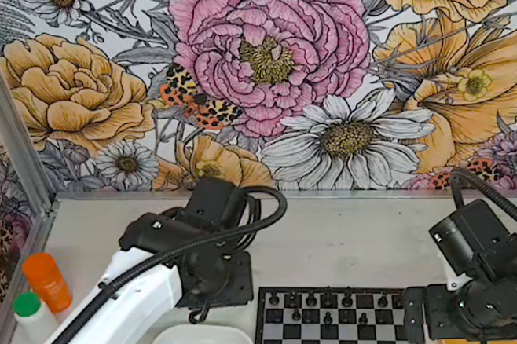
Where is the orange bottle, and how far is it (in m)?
(45, 273), 0.994 m
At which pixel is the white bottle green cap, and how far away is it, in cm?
(33, 322), 95.0 cm
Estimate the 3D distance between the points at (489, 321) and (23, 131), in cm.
95.1
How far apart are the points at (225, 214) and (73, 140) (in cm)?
65.5
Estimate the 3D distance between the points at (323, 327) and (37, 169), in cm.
67.1
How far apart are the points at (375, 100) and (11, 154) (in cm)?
70.9
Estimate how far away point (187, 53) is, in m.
1.045
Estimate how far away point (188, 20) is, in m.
0.994
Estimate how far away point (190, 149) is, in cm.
120.3
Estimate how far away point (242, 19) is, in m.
0.996
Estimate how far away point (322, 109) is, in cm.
113.1
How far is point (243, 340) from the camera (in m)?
0.954
